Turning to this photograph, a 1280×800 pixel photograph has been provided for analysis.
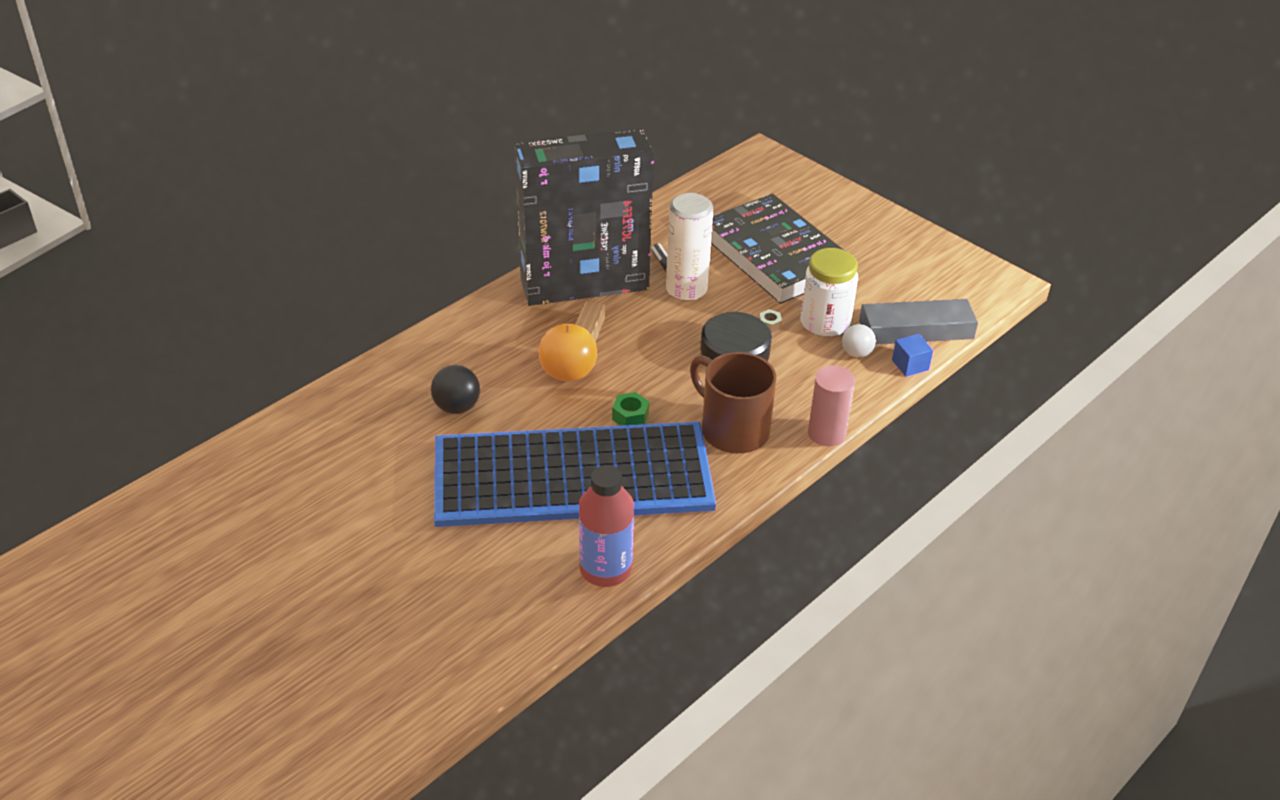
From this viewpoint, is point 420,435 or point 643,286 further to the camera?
point 643,286

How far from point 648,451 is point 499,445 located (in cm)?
16.6

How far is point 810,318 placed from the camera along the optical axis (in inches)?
67.87

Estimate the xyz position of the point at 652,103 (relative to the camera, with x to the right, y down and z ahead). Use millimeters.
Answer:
(30, -704, 3327)

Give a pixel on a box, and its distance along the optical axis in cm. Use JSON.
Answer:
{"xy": [584, 215], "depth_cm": 169.6}

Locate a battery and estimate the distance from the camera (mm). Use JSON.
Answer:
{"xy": [660, 255], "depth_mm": 1833}

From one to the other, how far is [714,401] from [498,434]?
0.246 meters

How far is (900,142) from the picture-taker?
3.223m

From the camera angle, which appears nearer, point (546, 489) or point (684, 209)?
point (546, 489)

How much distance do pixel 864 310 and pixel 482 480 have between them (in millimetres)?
535

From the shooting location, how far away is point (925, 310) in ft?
5.691

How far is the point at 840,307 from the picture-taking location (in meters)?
1.702

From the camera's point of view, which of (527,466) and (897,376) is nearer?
(527,466)

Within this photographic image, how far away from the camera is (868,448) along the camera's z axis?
247.9cm

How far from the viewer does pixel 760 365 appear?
158.2 cm

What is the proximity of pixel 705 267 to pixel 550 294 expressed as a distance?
19.8 centimetres

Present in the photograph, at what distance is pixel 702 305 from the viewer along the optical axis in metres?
1.779

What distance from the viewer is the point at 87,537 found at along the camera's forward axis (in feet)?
4.824

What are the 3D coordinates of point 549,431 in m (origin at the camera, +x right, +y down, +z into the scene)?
(-0.102, 0.036, 1.583)
